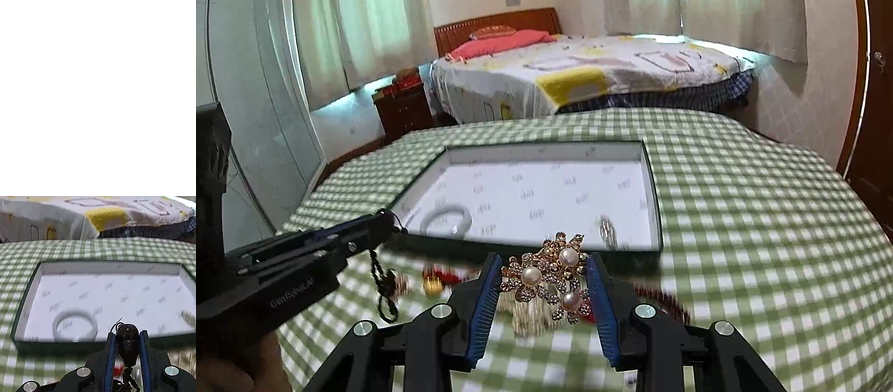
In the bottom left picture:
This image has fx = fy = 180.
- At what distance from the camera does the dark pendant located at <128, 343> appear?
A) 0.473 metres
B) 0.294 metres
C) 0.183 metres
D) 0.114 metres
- D
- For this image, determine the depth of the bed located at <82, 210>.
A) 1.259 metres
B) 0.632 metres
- B
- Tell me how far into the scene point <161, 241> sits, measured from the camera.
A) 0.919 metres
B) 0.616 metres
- B
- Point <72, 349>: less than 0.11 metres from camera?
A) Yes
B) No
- B
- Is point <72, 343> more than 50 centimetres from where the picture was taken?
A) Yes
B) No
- B
